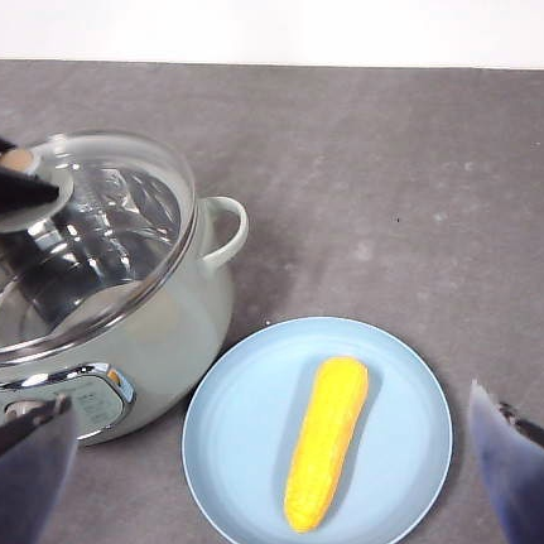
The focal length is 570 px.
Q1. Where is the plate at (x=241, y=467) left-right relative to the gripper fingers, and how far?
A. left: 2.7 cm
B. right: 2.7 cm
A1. A. left: 2.7 cm

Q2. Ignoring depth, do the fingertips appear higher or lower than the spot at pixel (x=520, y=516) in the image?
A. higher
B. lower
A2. A. higher

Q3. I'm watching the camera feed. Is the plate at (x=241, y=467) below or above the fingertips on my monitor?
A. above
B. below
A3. B. below

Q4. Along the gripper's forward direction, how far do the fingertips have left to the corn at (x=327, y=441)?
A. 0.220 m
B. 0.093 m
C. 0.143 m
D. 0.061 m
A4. A. 0.220 m

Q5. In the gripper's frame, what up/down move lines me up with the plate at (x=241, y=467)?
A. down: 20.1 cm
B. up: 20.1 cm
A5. A. down: 20.1 cm

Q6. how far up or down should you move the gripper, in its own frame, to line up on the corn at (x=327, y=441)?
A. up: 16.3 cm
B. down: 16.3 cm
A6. B. down: 16.3 cm

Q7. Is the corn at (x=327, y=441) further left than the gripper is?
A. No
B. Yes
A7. A. No

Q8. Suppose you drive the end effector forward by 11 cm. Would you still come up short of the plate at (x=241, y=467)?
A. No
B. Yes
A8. B. Yes

